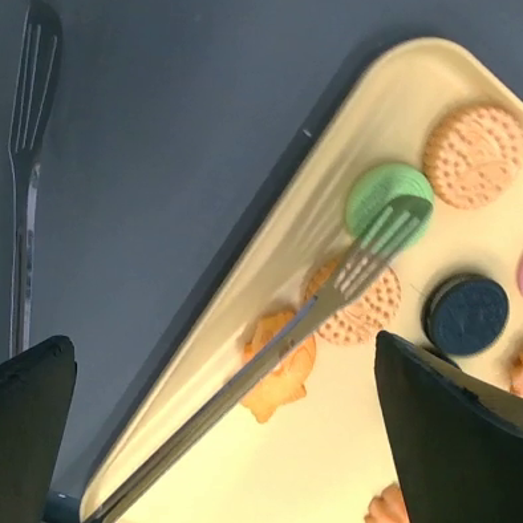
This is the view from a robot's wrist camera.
the yellow tray range from camera: 30.7 cm
the black cookie at [465, 315] width, estimated: 4.5 cm
the black cookie at [465, 315] depth from viewpoint: 27.0 cm
